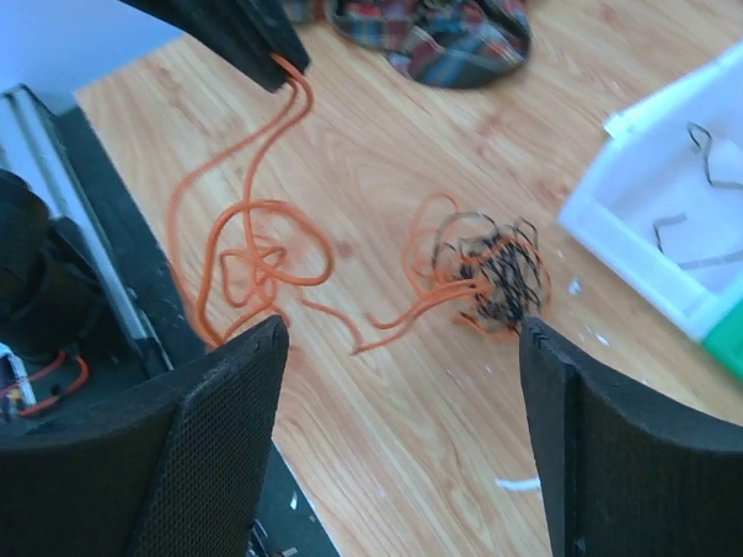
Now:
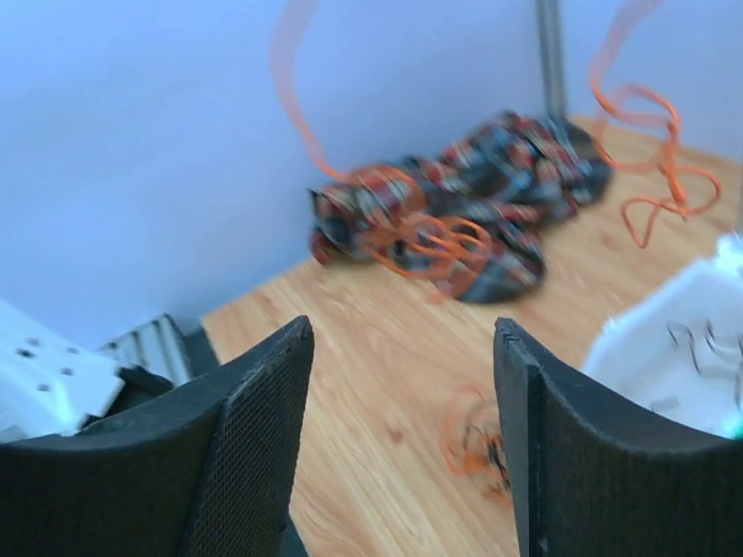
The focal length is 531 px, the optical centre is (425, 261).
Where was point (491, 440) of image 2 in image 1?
[466, 258]
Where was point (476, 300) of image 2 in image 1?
[442, 83]
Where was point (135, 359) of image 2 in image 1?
out of view
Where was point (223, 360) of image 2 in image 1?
[110, 150]
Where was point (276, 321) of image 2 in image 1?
[179, 101]
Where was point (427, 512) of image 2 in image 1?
[384, 338]
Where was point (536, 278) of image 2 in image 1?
[522, 57]
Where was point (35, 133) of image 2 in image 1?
out of view
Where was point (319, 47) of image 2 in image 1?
out of view
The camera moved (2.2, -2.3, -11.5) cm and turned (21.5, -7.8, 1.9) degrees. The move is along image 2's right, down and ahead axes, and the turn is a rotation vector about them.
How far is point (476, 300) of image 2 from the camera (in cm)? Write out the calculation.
Same point in image 1: (442, 83)
Lens distortion: small
With the camera's turn undone = (442, 83) rotated by (-21.5, 7.8, -1.9) degrees = (511, 286)
Shift in x = 511 - 476 = 35 px
Pixels from centre = 511 - 425 = 86 px
Depth = (focal length × move right - pixels from centre × move ahead) / shift = (531 × 2.2 - 86 × (-11.5)) / 35 = (1168.2 - (-989)) / 35 = 2157.2 / 35 = 61.6 cm
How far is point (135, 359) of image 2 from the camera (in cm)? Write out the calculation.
Same point in image 1: out of view, so can't triangulate
Estimated depth ≈ 67.7 cm
